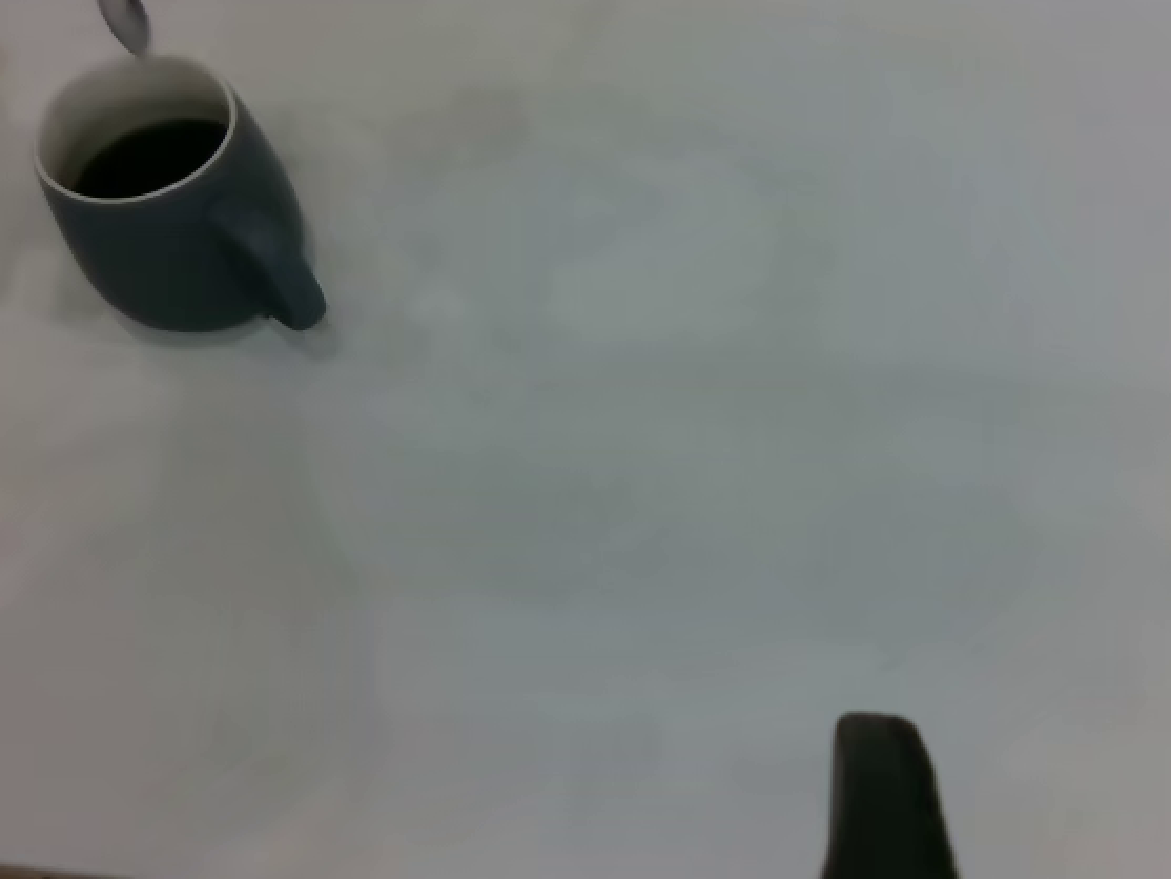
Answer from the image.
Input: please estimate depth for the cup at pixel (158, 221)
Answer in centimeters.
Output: Approx. 52.4 centimeters.
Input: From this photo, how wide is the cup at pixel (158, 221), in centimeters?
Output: Approx. 9.6 centimeters.
